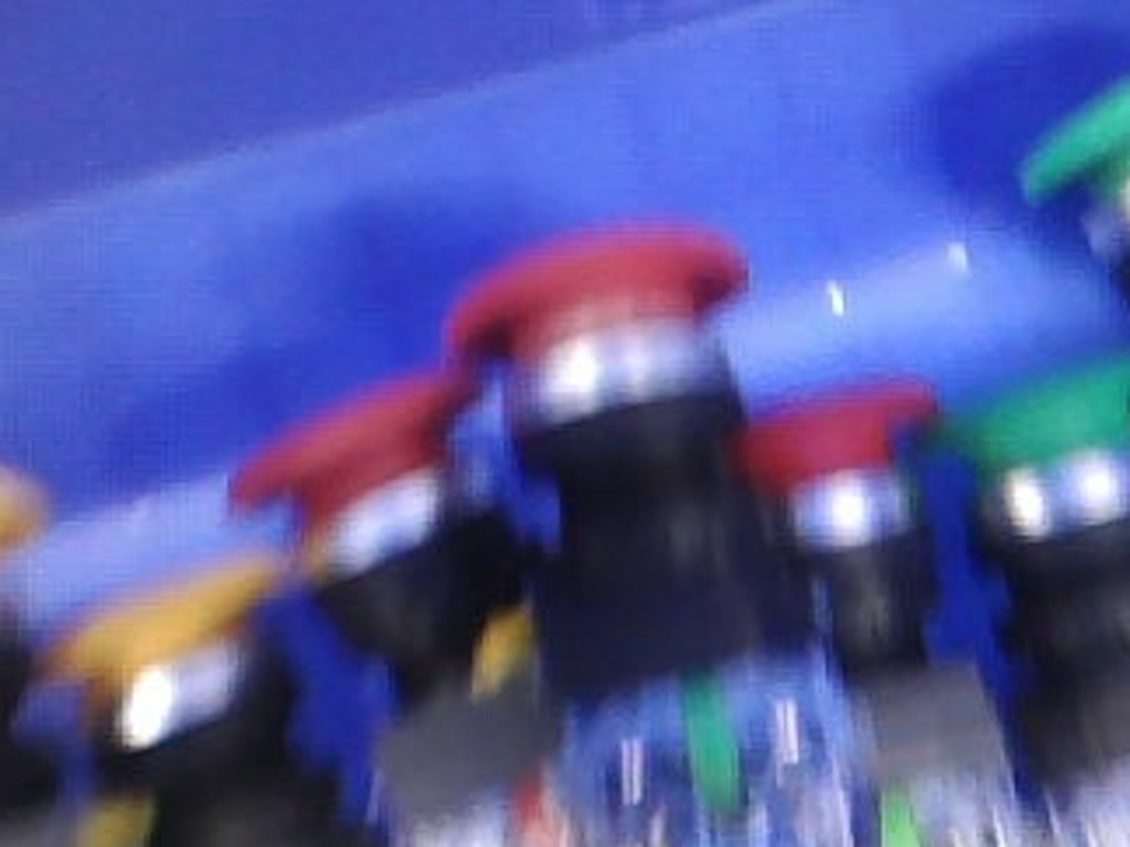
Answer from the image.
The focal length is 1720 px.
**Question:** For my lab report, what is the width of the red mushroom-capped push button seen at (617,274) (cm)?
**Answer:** roughly 1.0 cm

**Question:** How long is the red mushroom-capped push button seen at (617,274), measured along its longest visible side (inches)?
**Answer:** 1.4 in, roughly.

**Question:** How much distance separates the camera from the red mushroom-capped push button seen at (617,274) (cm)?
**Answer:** Its depth is about 19.1 cm.

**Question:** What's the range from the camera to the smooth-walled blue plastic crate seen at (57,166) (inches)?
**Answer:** I'd say 8.8 in.

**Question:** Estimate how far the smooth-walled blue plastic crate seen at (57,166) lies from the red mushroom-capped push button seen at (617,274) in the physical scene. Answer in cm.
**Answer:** That's roughly 8.3 cm.

